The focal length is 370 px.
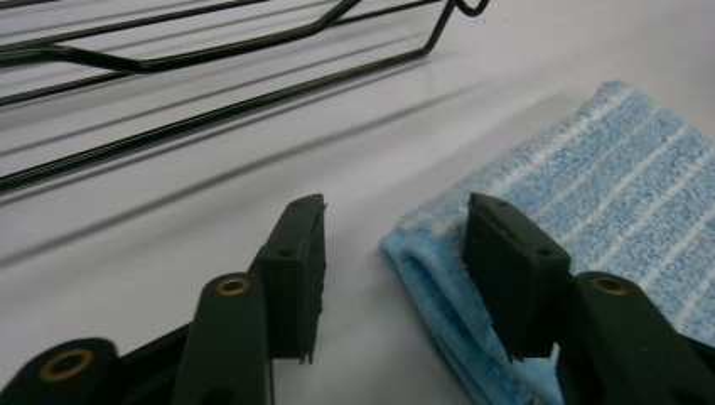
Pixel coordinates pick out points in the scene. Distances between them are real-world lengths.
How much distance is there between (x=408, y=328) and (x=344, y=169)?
62mm

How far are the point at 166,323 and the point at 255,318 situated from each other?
0.210ft

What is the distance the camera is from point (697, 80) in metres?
0.211

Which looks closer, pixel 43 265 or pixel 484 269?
pixel 484 269

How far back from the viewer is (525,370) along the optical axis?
84mm

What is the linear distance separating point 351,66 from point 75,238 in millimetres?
125

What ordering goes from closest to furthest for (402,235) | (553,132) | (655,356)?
1. (655,356)
2. (402,235)
3. (553,132)

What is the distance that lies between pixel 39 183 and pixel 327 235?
9.6 centimetres

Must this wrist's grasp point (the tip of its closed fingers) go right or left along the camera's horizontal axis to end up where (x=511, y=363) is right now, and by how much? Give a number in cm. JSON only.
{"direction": "right", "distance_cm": 2.6}

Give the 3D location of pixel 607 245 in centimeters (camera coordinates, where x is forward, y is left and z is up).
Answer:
(11.7, -8.1, -1.4)

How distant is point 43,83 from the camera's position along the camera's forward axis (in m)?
0.136

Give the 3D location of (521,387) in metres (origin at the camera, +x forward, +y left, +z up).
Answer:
(0.085, -0.038, -0.043)

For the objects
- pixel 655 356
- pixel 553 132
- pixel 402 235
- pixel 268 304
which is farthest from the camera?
pixel 553 132

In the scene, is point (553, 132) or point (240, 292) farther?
point (553, 132)

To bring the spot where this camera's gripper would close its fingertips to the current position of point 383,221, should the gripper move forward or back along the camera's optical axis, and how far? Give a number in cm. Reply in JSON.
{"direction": "forward", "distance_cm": 2.1}

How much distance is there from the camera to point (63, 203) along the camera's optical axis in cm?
11.7

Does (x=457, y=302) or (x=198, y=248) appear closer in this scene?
(x=457, y=302)

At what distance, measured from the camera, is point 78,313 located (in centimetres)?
10.5

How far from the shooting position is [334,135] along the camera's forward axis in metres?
0.148

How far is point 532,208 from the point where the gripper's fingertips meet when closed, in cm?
4.7

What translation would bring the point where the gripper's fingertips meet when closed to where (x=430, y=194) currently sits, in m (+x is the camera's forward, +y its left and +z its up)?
(0.030, -0.019, 0.011)

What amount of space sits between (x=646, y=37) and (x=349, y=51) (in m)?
0.189

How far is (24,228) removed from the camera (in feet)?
0.367

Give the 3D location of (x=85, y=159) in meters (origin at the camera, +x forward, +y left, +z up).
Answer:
(0.125, 0.094, 0.015)

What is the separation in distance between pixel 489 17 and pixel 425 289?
0.167m

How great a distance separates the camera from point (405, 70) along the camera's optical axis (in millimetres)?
172

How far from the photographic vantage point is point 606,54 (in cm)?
20.6
